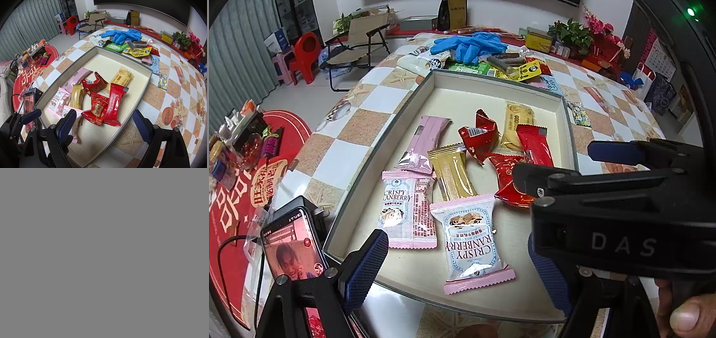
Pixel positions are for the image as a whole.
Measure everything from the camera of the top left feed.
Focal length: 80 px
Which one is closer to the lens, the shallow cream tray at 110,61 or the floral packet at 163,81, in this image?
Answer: floral packet
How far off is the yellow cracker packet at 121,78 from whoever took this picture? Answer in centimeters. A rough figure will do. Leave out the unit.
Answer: 19
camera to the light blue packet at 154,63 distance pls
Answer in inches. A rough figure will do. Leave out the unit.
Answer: 9
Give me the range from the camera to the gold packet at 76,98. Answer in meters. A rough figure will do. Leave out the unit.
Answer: 0.18
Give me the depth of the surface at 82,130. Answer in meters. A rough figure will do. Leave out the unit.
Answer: 0.16
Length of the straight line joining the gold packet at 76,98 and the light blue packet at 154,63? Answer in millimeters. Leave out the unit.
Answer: 259
